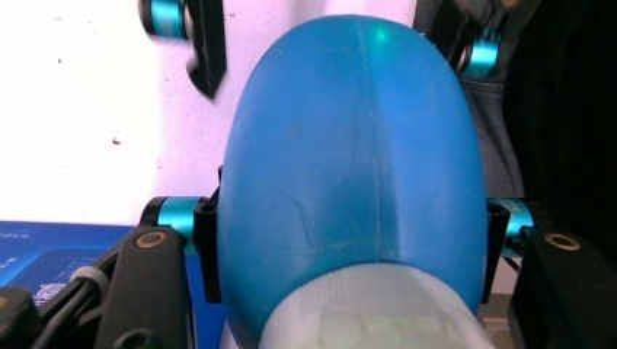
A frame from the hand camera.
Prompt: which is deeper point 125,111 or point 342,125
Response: Point 125,111

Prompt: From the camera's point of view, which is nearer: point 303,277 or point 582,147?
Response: Point 303,277

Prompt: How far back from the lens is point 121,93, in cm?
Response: 26.9 cm

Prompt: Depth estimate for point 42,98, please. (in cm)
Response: 26.5 cm

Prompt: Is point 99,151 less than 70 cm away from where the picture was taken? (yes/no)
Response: Yes

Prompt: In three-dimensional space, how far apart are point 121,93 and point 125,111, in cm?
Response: 1.5 cm

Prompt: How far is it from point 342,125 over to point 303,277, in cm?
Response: 3.2 cm

